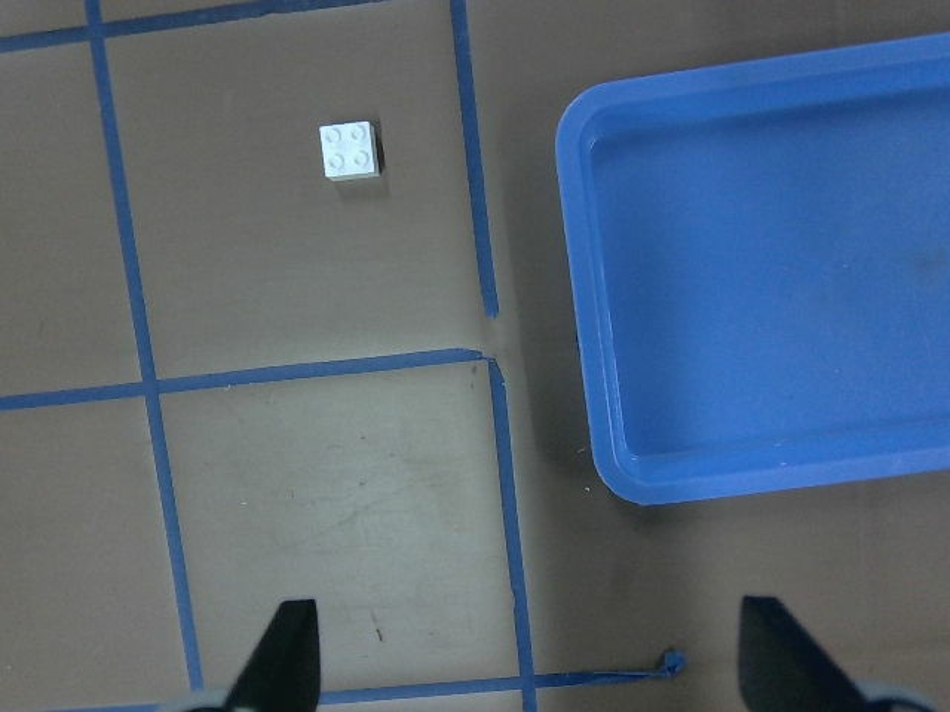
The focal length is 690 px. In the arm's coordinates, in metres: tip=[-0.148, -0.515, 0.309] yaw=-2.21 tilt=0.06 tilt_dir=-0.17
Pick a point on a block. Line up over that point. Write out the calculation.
Block: pixel (351, 150)
Where the gripper would land: (513, 414)
Gap right in the image ≈ -0.101 m
Gap up in the image ≈ 0.176 m
Image right, in the arm's axes = (cos(yaw), sin(yaw)) = (cos(-2.21), sin(-2.21)) = (-0.597, -0.803)
Image up, in the arm's axes = (-sin(yaw), cos(yaw)) = (0.803, -0.597)
Move = gap right × image right + gap up × image up = -0.101 × (-0.597, -0.803) + 0.176 × (0.803, -0.597) = (0.202, -0.024) m
Goal = tip + move = (-0.148, -0.515) + (0.202, -0.024) = (0.054, -0.539) m
Distance to move = √(0.202² + (-0.024)²) = 0.203 m
Lined up before the move (within 0.02 m)? 0.203 ≥ 0.02, so no
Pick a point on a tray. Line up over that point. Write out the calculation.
Tray: pixel (771, 281)
Where the gripper would land: (513, 414)
Gap right in the image ≈ 0.172 m
Gap up in the image ≈ 0.087 m
Image right, in the arm's axes = (cos(yaw), sin(yaw)) = (cos(-2.21), sin(-2.21)) = (-0.597, -0.803)
Image up, in the arm's axes = (-sin(yaw), cos(yaw)) = (0.803, -0.597)
Move = gap right × image right + gap up × image up = 0.172 × (-0.597, -0.803) + 0.087 × (0.803, -0.597) = (-0.033, -0.190) m
Goal = tip + move = (-0.148, -0.515) + (-0.033, -0.190) = (-0.181, -0.705) m
Distance to move = √((-0.033)² + (-0.190)²) = 0.193 m
Lined up before the move (within 0.02 m)? 0.193 ≥ 0.02, so no
